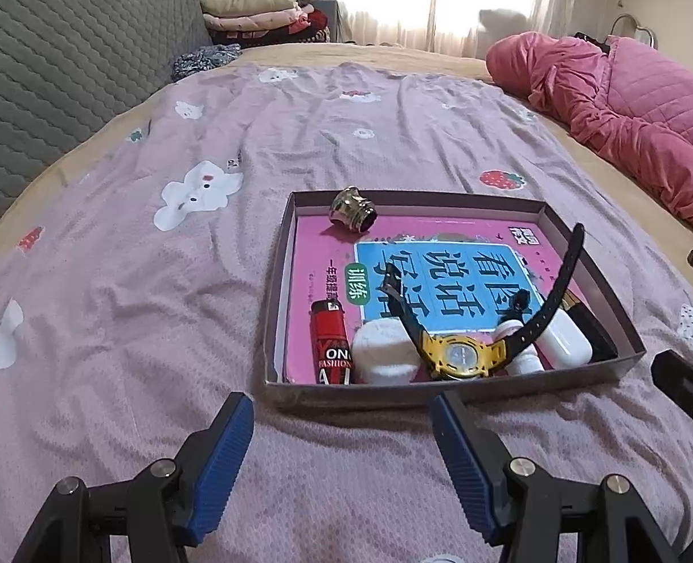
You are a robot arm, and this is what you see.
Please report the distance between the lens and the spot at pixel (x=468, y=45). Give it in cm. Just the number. 222.0
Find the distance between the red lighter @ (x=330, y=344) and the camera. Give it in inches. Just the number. 9.2
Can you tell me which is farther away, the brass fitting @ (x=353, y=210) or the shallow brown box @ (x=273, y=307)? brass fitting
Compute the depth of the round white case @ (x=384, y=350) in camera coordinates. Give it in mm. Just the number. 225
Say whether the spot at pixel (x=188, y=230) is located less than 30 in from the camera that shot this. Yes.
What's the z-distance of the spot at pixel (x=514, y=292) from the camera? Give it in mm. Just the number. 292
